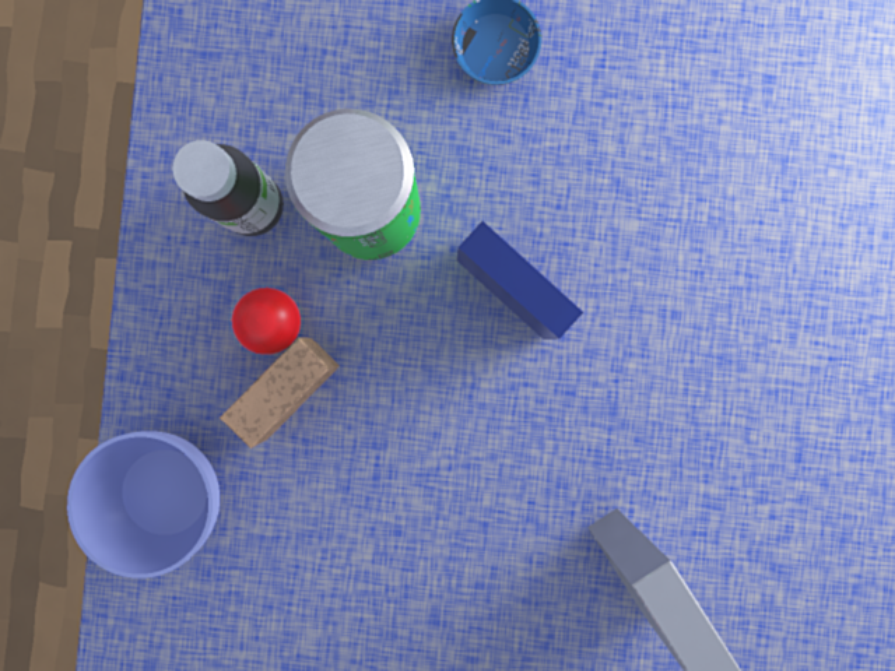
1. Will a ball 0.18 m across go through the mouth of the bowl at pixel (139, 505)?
no
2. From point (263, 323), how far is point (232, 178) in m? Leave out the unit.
0.09
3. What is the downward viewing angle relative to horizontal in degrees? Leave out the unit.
89
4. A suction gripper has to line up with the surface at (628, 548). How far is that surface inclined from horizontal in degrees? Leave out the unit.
90
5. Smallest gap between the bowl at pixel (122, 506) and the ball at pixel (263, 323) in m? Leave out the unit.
0.07
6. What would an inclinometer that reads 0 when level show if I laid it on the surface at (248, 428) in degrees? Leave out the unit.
0
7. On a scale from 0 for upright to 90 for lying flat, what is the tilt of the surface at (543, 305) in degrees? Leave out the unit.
90
